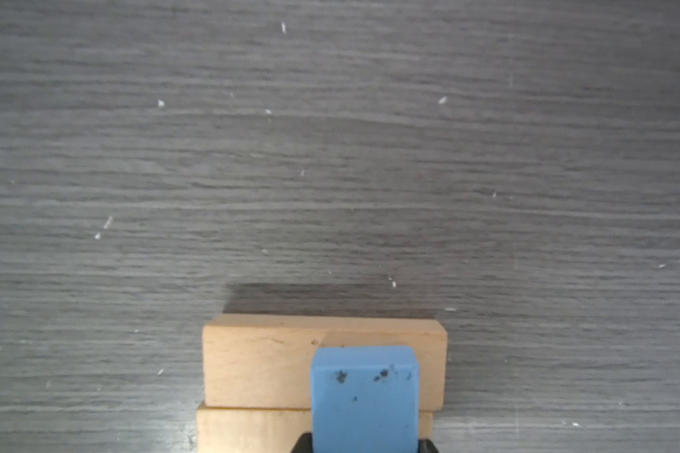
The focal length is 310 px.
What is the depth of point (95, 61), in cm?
9.4
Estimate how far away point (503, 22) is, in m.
0.094
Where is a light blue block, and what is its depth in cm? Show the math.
Position in the image: (365, 380)
Edge pixels: (313, 449), (417, 449)
Apparent span = 417 - 313 = 104 px
Actual span ~ 2.6 cm
Depth = focal length * actual span / apparent span = 310 * 2.6 / 104 = 7.8 cm
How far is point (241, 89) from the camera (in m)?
0.096
